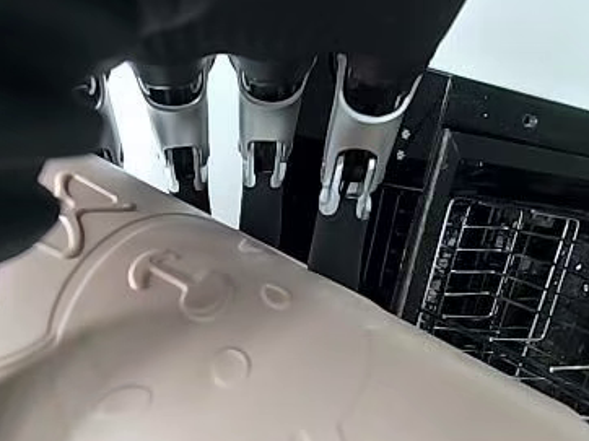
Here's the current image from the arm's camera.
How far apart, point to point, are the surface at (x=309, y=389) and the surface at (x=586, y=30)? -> 303 millimetres
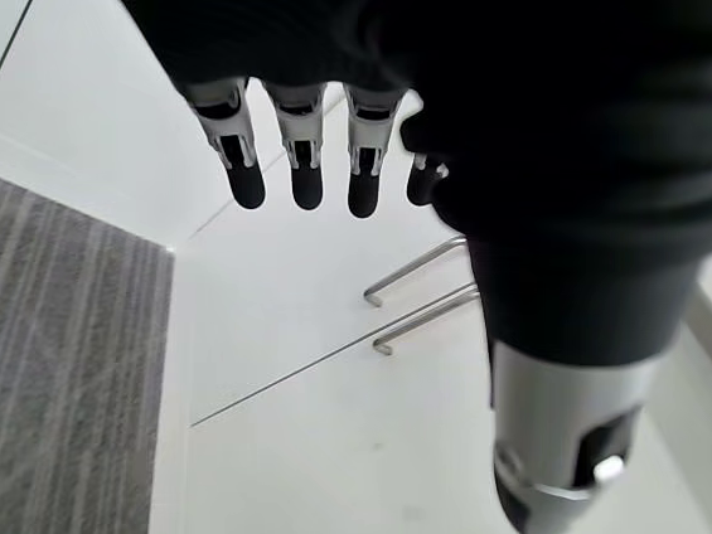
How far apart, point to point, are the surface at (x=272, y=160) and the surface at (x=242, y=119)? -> 640 millimetres
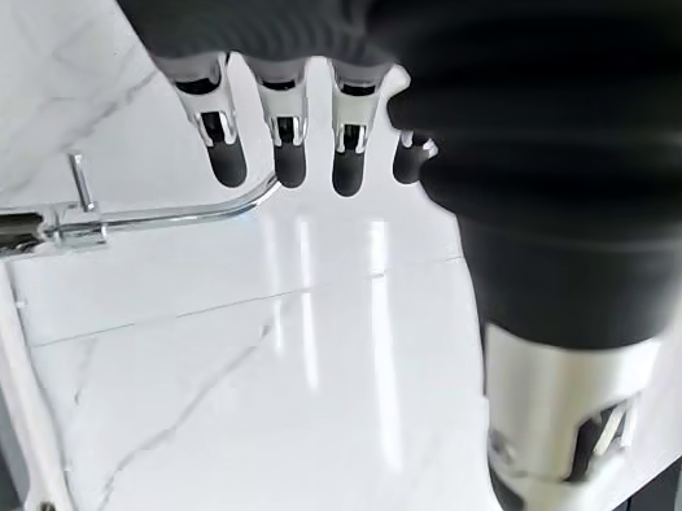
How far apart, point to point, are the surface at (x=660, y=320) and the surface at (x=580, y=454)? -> 26 millimetres
